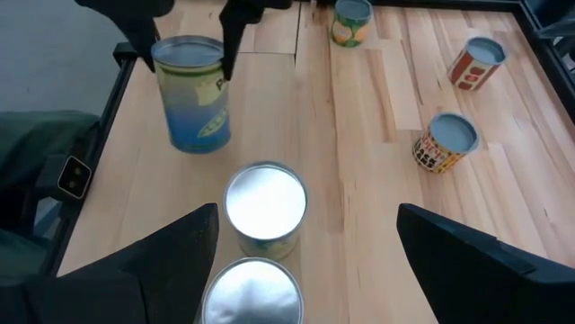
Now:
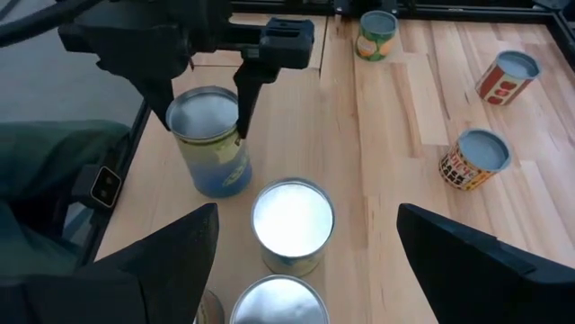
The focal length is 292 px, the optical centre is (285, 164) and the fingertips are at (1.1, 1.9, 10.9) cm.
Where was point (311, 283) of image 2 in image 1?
[287, 266]
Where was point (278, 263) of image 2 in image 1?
[253, 246]
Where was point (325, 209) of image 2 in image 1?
[299, 192]
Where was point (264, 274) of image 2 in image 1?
[238, 256]
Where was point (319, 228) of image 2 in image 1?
[292, 210]
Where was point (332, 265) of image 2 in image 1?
[307, 248]
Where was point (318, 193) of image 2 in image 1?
[292, 176]
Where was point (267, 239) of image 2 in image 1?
[239, 223]
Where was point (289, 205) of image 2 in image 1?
[263, 188]
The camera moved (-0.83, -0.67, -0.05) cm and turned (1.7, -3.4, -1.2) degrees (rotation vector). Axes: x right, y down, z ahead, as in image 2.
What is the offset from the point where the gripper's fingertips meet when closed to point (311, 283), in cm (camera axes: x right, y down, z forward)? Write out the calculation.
In image 1: (287, 266)
Lens distortion: small
With the camera's turn undone = (287, 266) rotated by (-1.7, 3.4, 1.2) degrees = (302, 276)
Parallax in x = 302 - 311 = -9 px, too small to triangulate
Estimated depth ~ 34.0 cm
Right of the camera = (x - centre x) * depth / focal length = (311 - 285) * 34.0 / 292 = 3.0 cm
Down from the camera = (y - centre y) * depth / focal length = (283 - 164) * 34.0 / 292 = 13.9 cm
Offset = (right, down, depth) - fingertips = (3.0, 13.9, 34.0) - (1.1, 1.9, 10.9) = (1.9, 12.0, 23.1) cm
If I closed now, would that point be between the fingertips? no
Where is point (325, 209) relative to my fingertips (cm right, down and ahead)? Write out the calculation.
In image 1: (299, 192)
Lens distortion: small
With the camera's turn undone = (299, 192) rotated by (-1.7, 3.4, 1.2) degrees = (316, 201)
Parallax in x = 316 - 325 = -9 px, too small to triangulate
Estimated depth ~ 23.9 cm
Right of the camera = (x - centre x) * depth / focal length = (325 - 285) * 23.9 / 292 = 3.3 cm
Down from the camera = (y - centre y) * depth / focal length = (209 - 164) * 23.9 / 292 = 3.7 cm
Offset = (right, down, depth) - fingertips = (3.3, 3.7, 23.9) - (1.1, 1.9, 10.9) = (2.2, 1.8, 13.0) cm
If I closed now, would that point be between the fingertips? no
